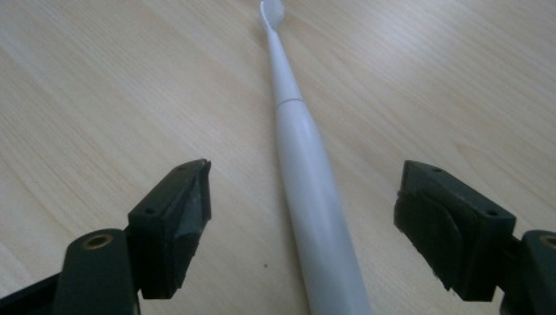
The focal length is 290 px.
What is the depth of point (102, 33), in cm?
17.8
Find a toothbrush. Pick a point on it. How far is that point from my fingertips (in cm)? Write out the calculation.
Where the fingertips would meet: pixel (300, 174), depth ~ 11.2 cm
Toothbrush: pixel (335, 285), depth ~ 12.1 cm
Ahead = object depth - fingertip depth = 12.1 - 11.2 = 0.9 cm
Right of the fingertips ~ 1.6 cm
Down from the fingertips ~ 4.8 cm
Total distance = sqrt(ahead**2 + right**2 + down**2) = sqrt(0.9**2 + 1.6**2 + 4.8**2) = 5.1 cm
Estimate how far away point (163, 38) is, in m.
0.182
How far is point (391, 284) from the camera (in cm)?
14.4
